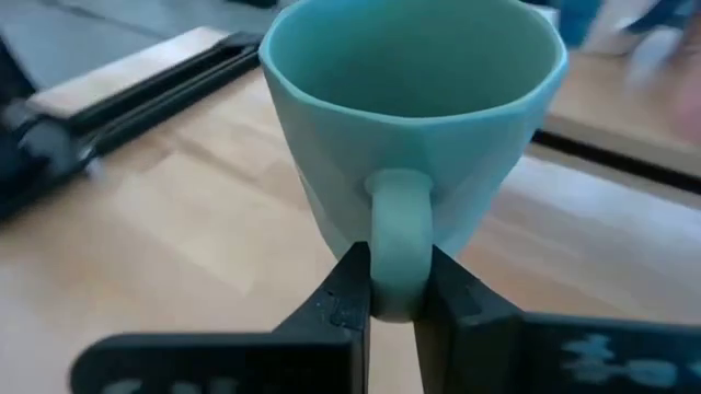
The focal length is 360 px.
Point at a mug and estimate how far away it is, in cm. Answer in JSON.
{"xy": [414, 81], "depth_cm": 14.9}
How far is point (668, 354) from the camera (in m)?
0.036
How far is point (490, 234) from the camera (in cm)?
32.7
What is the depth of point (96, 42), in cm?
212.0
